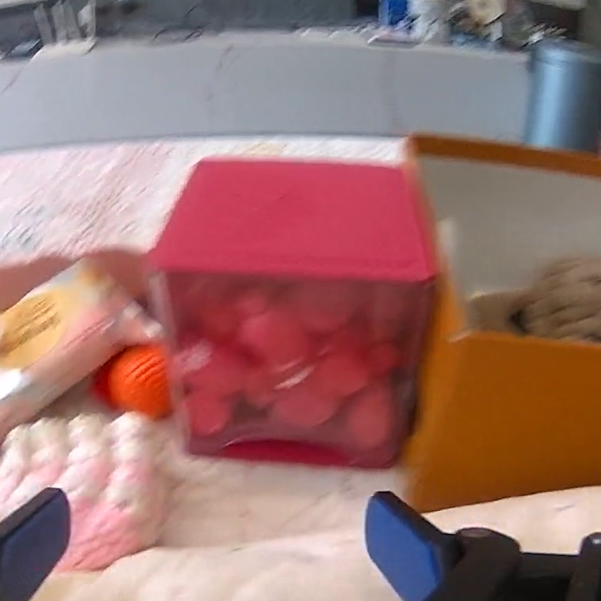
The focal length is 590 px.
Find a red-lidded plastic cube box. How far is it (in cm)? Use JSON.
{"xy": [292, 285], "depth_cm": 22.7}
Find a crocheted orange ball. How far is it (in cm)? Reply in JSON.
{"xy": [139, 373], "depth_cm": 29.6}
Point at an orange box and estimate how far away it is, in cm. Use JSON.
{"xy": [515, 416], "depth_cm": 20.0}
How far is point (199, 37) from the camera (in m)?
1.641
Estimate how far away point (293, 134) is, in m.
1.733
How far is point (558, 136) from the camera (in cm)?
142.7
